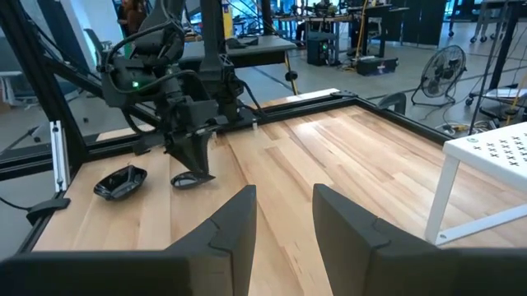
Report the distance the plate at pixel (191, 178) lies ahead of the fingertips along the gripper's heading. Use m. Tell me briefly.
Still 0.340 metres.

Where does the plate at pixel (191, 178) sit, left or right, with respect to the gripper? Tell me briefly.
The plate at pixel (191, 178)? left.

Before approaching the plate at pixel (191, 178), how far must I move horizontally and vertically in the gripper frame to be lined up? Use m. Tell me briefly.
It's 0.138 metres left and 0.164 metres down.

